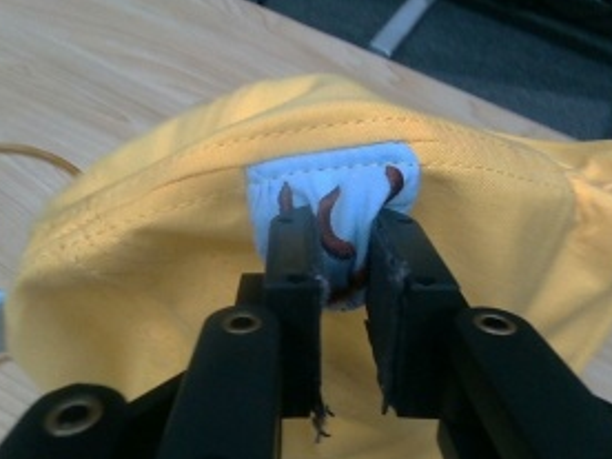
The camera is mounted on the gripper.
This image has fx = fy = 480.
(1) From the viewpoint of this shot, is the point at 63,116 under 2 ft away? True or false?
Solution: True.
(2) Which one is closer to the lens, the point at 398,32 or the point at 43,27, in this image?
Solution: The point at 43,27.
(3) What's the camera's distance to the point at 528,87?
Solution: 4.8 ft.
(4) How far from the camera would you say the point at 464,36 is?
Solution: 5.1 ft.
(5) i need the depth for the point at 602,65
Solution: 5.2 ft.
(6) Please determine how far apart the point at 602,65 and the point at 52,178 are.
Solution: 5.9 ft.
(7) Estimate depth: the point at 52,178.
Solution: 1.0 ft.
